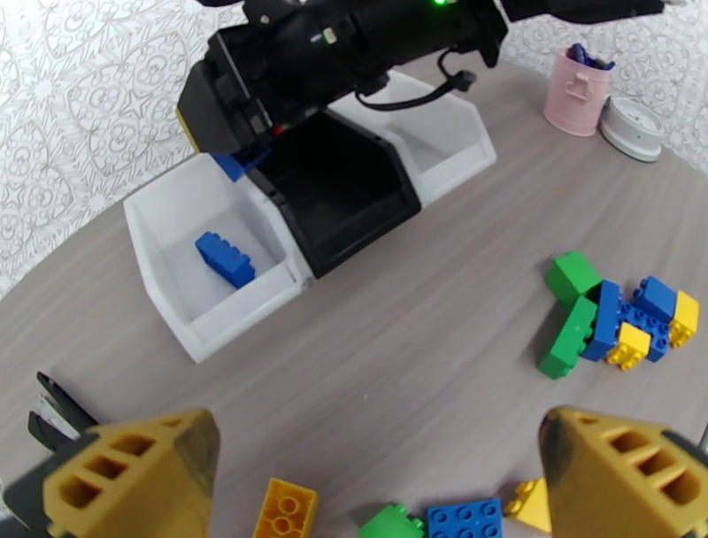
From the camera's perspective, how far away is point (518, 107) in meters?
0.518

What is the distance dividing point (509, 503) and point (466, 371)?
4.40 inches

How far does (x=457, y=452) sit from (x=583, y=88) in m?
0.473

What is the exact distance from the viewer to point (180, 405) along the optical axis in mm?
258

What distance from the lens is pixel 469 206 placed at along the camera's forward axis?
379 millimetres

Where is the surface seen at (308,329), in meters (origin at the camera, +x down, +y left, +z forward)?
(0.059, 0.052, 0.301)

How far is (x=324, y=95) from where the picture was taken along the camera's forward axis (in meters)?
0.182

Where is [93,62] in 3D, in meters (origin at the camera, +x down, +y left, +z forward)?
(-0.258, 0.367, 0.316)

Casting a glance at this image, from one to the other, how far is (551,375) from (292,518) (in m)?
0.218

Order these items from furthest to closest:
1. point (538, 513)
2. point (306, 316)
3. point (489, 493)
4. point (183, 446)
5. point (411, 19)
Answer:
point (306, 316)
point (489, 493)
point (538, 513)
point (411, 19)
point (183, 446)

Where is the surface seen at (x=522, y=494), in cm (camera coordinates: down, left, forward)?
(15.6, -10.0, 18.8)

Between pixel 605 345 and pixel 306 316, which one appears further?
pixel 306 316

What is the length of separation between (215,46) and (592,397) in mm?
349

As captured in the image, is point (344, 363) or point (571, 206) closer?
point (344, 363)

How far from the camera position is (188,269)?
34.7cm

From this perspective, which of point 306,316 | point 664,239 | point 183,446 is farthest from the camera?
point 664,239

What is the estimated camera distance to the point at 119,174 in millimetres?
448

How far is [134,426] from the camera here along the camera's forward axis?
0.070 m

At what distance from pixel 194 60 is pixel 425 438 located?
53.9 cm

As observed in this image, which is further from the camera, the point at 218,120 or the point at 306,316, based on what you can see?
the point at 306,316

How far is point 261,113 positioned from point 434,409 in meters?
0.225

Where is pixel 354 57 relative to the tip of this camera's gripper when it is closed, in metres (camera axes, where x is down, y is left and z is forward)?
(-0.143, 0.010, 0.065)

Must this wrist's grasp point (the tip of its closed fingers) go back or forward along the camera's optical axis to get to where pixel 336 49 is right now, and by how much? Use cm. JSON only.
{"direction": "forward", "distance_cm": 6.2}

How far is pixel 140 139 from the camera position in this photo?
44.2 cm

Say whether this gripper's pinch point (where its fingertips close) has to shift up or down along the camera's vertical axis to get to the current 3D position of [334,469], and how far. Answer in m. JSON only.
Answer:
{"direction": "down", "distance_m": 0.101}

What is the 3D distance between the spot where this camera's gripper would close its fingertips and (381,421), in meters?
0.174

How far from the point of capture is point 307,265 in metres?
0.295
